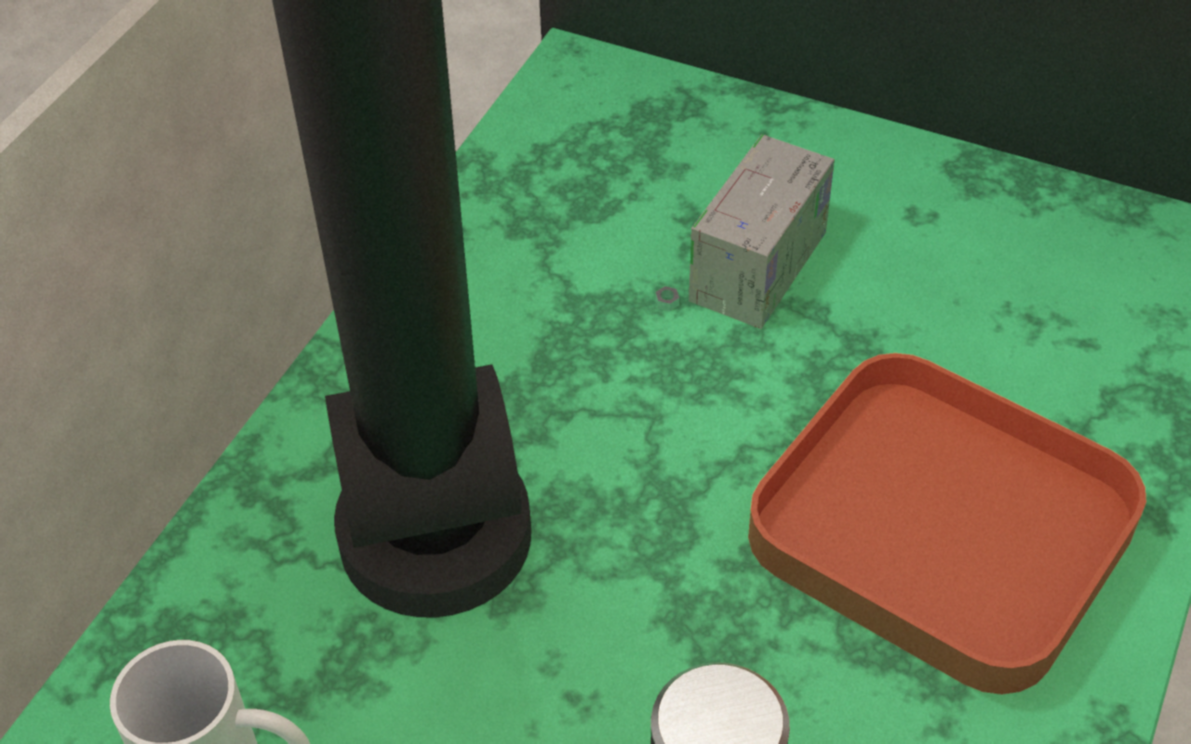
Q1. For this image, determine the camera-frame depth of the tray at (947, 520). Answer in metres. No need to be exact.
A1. roughly 1.10 m

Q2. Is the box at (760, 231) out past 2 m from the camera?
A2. no

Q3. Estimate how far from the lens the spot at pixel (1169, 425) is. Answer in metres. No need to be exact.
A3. roughly 1.15 m

